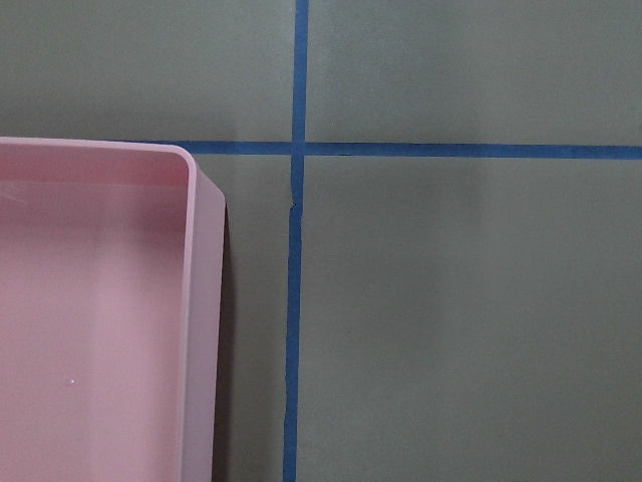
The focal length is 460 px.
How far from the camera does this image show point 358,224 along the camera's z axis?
359 millimetres

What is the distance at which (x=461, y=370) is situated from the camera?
354mm

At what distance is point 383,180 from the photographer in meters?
0.359

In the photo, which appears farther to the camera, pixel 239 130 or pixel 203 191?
pixel 239 130

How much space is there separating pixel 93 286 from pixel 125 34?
201mm

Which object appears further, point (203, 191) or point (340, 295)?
point (340, 295)

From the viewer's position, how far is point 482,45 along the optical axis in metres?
0.358

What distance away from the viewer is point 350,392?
35.6 centimetres

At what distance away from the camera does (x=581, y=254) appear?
35.2 cm

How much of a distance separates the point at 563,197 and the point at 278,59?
0.800 feet

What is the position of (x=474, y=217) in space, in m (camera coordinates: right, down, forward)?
(0.117, -0.017, 0.356)

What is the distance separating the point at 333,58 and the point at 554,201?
20.2 centimetres

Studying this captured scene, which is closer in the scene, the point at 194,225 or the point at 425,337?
the point at 194,225

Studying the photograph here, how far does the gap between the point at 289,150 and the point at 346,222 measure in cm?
7.2

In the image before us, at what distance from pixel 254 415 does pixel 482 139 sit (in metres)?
0.275

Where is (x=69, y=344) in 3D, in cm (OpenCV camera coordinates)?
(-19.6, 8.2, 36.0)

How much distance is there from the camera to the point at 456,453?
1.156ft

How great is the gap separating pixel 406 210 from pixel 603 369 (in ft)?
0.626

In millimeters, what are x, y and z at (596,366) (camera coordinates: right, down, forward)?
(207, 96, 350)

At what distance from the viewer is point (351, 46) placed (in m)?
0.361

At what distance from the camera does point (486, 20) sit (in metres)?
0.358
